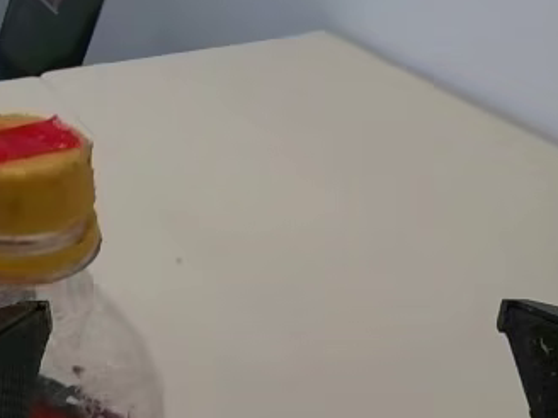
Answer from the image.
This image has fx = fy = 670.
distance camera to the surface at (385,75) - 81.1 cm.
distance camera to the surface at (552,386) - 9.3 cm.
distance camera to the surface at (506,107) - 74.0 cm.
distance camera to the surface at (538,155) - 66.9 cm.
